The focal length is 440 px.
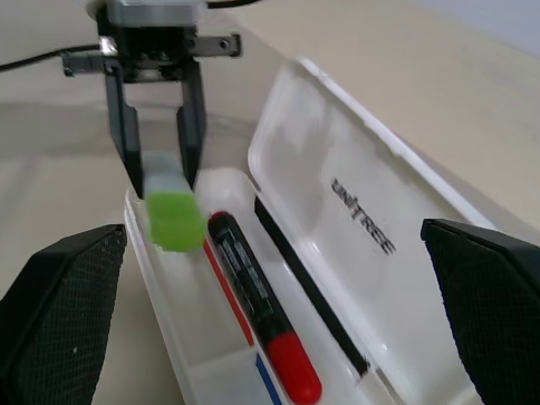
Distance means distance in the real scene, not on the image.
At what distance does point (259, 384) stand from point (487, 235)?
0.16 meters

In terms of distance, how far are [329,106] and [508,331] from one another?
0.20 meters

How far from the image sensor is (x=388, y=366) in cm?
21.9

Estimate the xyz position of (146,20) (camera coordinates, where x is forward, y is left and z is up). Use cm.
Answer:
(18.7, 5.3, 7.9)

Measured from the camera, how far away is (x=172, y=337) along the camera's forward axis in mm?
222

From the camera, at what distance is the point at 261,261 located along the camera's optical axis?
0.27m

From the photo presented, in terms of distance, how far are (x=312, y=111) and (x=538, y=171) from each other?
0.27 m

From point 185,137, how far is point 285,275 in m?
0.10

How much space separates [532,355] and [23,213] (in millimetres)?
293

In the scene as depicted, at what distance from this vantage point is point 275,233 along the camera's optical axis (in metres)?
0.29

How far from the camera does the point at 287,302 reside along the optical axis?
250 mm

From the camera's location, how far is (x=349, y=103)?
9.34 inches

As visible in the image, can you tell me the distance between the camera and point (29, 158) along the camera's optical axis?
322mm

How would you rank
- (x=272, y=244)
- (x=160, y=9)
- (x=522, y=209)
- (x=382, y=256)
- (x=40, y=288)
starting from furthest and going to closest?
(x=522, y=209)
(x=272, y=244)
(x=382, y=256)
(x=160, y=9)
(x=40, y=288)

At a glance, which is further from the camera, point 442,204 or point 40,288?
point 442,204

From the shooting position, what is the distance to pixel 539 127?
48.7cm

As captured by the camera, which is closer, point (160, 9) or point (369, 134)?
point (160, 9)

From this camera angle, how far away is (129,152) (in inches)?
9.05

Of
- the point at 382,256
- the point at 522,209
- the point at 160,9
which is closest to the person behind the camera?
the point at 160,9

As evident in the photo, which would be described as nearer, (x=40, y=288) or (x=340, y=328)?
(x=40, y=288)

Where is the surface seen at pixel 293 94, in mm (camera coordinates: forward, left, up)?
(279, -15, 69)

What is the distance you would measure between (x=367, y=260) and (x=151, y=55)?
0.16 meters

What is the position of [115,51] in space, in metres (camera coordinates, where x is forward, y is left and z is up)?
(0.220, 0.079, 0.078)
